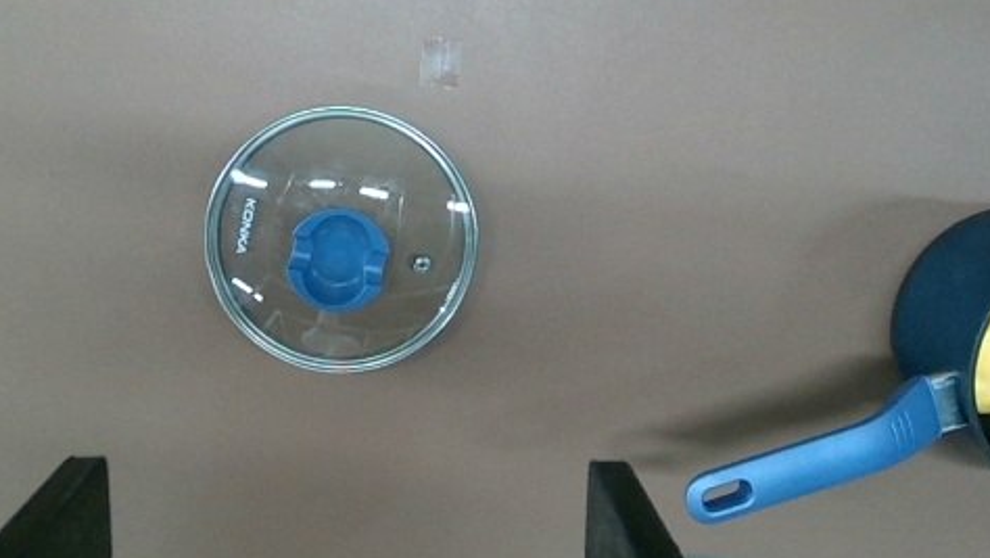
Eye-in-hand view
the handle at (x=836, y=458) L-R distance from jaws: Right: 0.248 meters
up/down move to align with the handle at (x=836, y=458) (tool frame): Down: 0.120 meters
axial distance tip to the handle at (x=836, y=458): 0.268 meters
